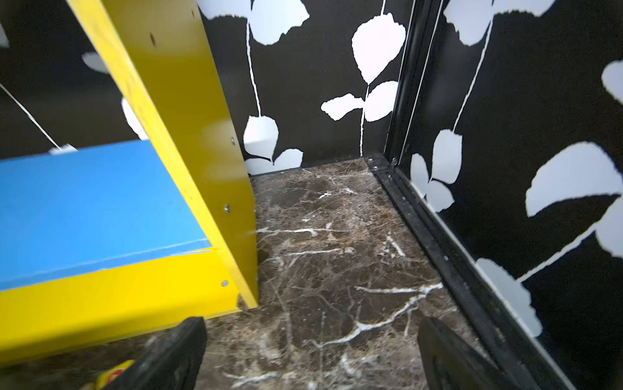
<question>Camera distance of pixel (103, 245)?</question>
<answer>about 7.6 in</answer>
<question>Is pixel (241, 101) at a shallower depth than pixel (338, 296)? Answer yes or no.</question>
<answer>no</answer>
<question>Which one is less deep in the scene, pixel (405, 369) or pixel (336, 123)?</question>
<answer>pixel (405, 369)</answer>
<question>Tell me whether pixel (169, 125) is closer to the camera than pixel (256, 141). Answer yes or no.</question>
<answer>yes</answer>
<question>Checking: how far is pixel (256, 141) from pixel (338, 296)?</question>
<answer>about 12.9 in</answer>
